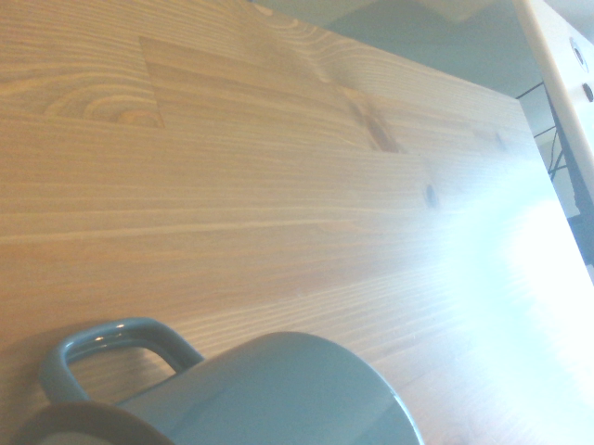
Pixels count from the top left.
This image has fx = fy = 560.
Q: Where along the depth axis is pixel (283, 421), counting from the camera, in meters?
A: I'd say 0.127 meters.
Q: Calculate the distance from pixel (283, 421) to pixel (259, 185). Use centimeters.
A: About 15.3 centimeters apart.
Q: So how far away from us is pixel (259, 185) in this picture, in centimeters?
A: About 26.6 centimeters from the camera.
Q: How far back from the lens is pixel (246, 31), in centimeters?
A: I'd say 30.3 centimeters.
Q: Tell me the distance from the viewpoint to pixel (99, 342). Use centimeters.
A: Approximately 17.7 centimeters.
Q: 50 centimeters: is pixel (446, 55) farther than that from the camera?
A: Yes
